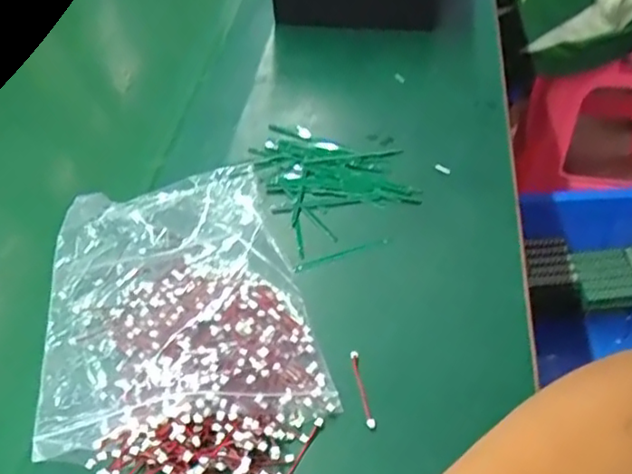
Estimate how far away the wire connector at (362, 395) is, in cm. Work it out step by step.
Edge pixels: (352, 351), (373, 431)
True size ≈ 5.2 cm
Size in the image = √((373 - 352)² + (431 - 351)²) = 83 px
Focal length ≈ 620 px
Depth = focal length · true size / size in the image = 620 · 5.2 / 83 = 38.8 cm
